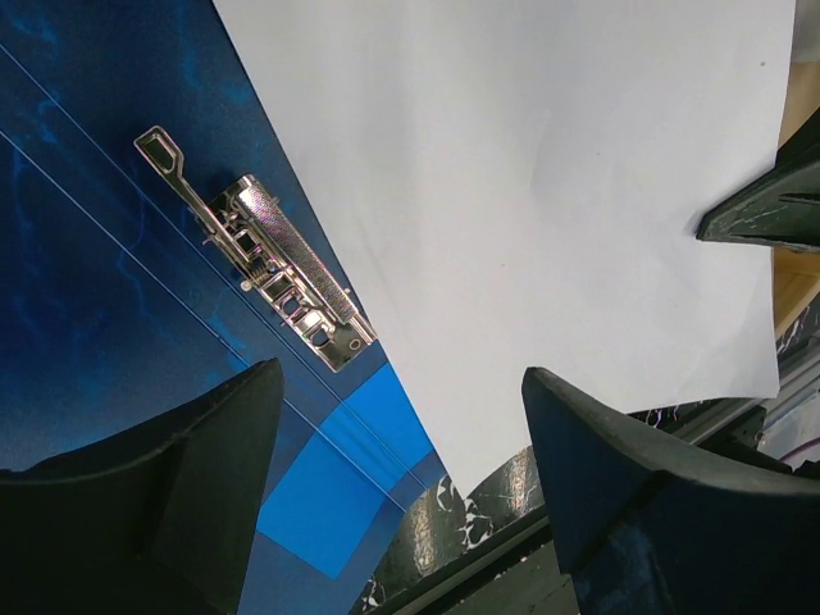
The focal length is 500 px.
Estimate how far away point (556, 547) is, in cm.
11.8
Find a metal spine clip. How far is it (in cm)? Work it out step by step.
Position in the image: (244, 221)
Edge pixels: (231, 259), (284, 218)
Span in pixels = √((284 − 231)² + (259 − 218)²) = 67 px
Actual span ≈ 2.8 cm
Depth = focal length × actual span ÷ span in pixels = 500 × 2.8 ÷ 67 = 20.9 cm
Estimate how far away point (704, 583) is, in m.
0.063
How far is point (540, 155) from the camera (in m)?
0.248
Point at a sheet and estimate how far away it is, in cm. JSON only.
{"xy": [510, 165], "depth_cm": 24.9}
